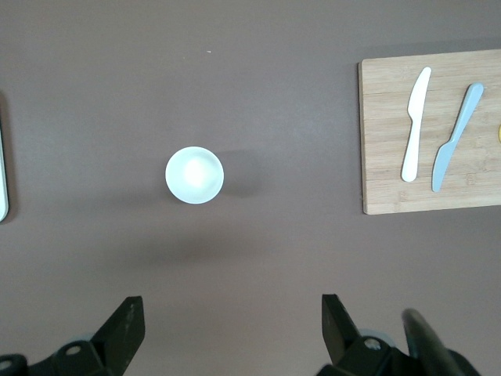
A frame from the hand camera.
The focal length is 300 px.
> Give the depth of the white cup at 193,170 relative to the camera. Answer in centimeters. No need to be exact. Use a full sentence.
The distance between the camera and the white cup at 193,170 comes out to 44cm.
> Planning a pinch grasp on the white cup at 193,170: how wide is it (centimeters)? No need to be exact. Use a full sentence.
Side to side, the width of the white cup at 193,170 is about 8cm.
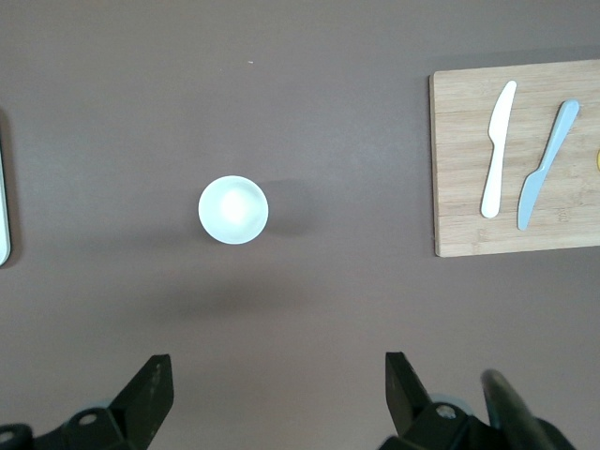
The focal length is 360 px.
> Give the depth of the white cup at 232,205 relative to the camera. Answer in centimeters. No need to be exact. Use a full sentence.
The distance between the camera and the white cup at 232,205 comes out to 44cm.
